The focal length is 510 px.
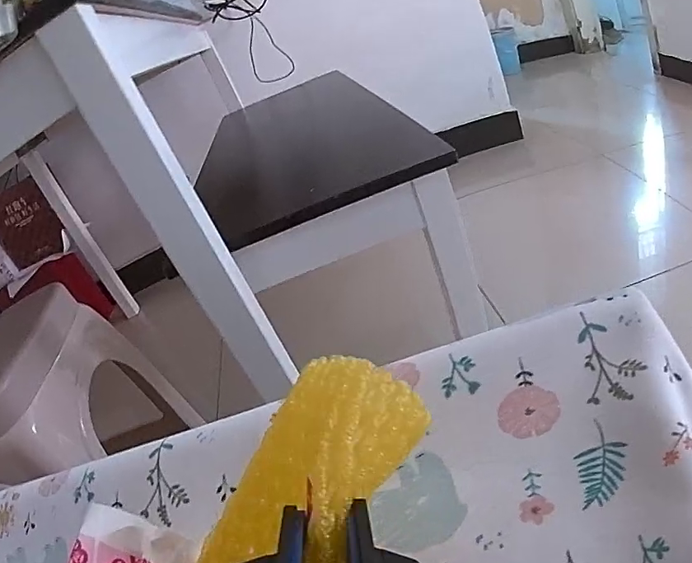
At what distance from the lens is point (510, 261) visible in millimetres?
1138

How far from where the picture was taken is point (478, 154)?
66.41 inches

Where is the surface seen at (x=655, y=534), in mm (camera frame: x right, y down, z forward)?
(94, 69, 116)

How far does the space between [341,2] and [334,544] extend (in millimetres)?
1550

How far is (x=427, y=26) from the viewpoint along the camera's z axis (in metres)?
1.44

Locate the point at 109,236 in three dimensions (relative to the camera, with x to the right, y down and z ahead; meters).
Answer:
(-0.783, -0.180, 1.574)

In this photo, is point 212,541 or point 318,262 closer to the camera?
point 212,541

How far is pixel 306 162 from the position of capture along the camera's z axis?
2.018 ft

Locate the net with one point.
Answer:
(333, 433)

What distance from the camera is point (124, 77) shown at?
0.35m

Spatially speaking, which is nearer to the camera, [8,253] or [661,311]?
[661,311]

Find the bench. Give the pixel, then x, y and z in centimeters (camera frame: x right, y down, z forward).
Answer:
(323,153), at (-2.7, -16.1, 62.2)

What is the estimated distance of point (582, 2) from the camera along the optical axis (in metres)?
2.45

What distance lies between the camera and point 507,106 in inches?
64.09

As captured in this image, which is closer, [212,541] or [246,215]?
[212,541]

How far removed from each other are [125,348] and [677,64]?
242.3 centimetres

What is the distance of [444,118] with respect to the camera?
63.23 inches

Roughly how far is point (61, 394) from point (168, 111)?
3.936 feet

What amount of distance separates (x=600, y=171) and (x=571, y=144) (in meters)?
0.24
